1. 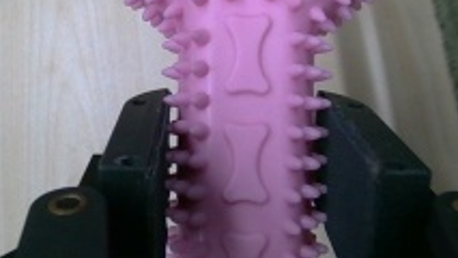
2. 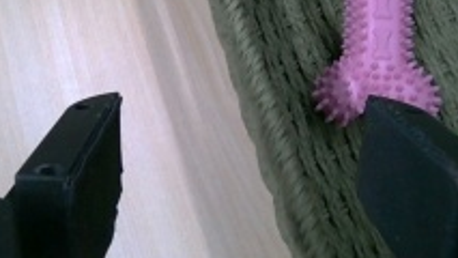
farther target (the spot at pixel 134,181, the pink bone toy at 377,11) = The spot at pixel 134,181
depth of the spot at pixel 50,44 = 281 millimeters
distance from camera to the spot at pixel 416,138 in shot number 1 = 201 millimeters
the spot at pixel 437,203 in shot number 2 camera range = 78 millimeters
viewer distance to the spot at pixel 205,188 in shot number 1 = 75 millimeters
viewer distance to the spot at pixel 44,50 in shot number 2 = 281 millimeters
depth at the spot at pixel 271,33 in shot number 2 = 262 millimeters
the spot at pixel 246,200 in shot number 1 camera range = 73 millimeters
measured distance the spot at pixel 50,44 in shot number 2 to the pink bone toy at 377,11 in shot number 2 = 191 millimeters
